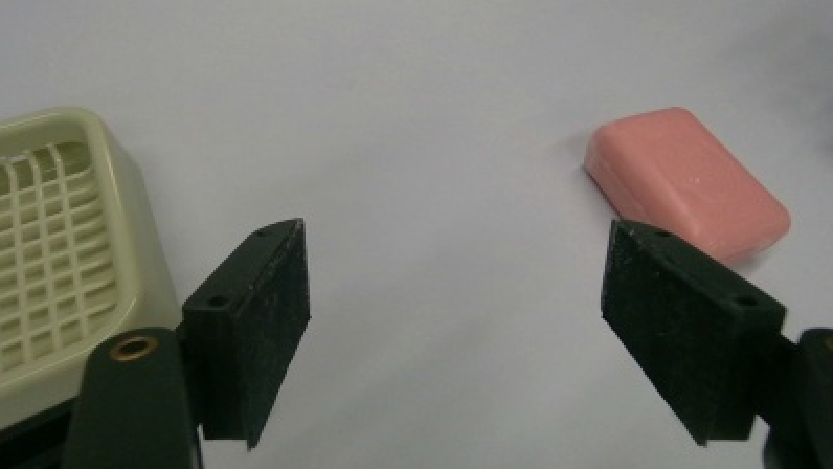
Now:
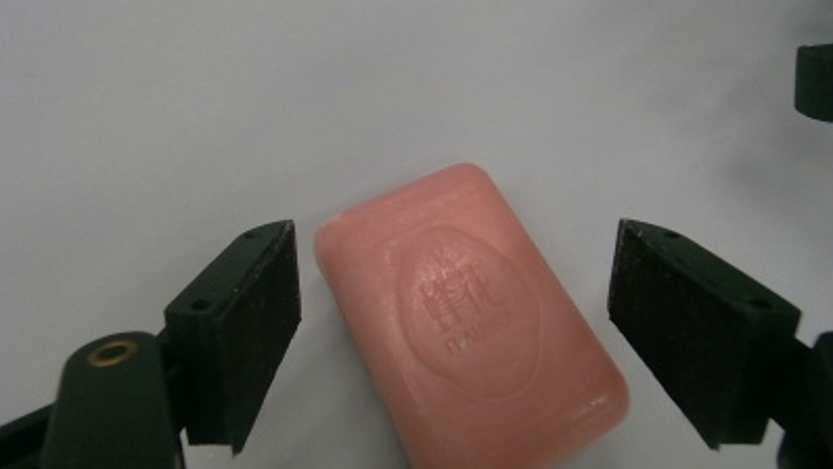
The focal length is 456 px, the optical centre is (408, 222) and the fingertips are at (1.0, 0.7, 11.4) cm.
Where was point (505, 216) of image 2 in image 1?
[705, 132]
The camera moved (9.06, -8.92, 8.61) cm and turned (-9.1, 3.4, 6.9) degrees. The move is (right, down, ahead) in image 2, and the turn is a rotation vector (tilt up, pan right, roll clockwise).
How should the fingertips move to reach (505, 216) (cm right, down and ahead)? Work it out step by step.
Same point in image 1: (705, 132)
Lens distortion: small
Corrected for the turn = (705, 132) rotated by (9.1, -3.4, -6.9) degrees = (664, 24)
Shift in y = 24 - 216 = -192 px
Pixels from centre = 24 - 222 = -198 px
Depth = (focal length * move down - pixels from centre * move ahead) / shift = (456 * (-8.92) - (-198) * 8.61) / (-192) = (-4067.52 - (-1704.78)) / (-192) = -2362.74 / (-192) = 12.3 cm
Right of the camera = (x - centre x) * depth / focal length = (505 - 408) * 12.3 / 456 = 2.6 cm
Down from the camera = (y - centre y) * depth / focal length = (216 - 222) * 12.3 / 456 = -0.2 cm
From the fingertips = (right, down, depth) - fingertips = (2.6, -0.2, 12.3) - (1.0, 0.7, 11.4) = (1.6, -0.9, 0.9) cm
If I closed now, would that point be between the fingertips? maybe
